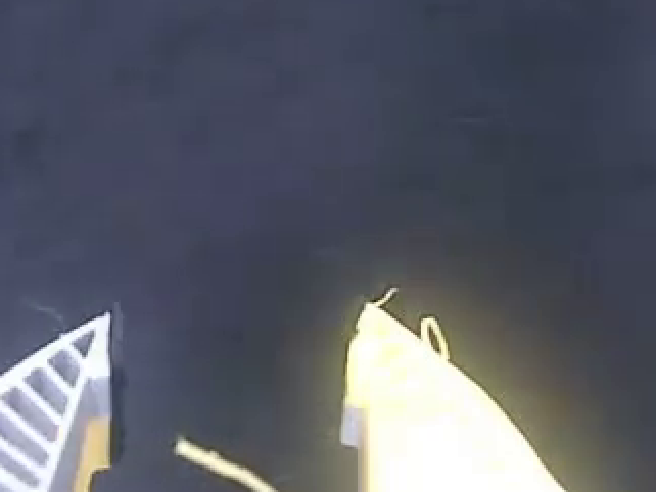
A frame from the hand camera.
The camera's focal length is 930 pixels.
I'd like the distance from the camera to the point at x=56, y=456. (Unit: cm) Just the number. 10.0
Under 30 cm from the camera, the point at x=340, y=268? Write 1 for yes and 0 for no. 1
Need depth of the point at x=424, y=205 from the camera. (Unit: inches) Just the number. 7.6
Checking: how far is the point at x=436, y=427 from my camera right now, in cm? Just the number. 10.9
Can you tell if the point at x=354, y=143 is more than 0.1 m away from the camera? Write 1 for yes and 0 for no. 1
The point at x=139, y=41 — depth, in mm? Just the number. 180
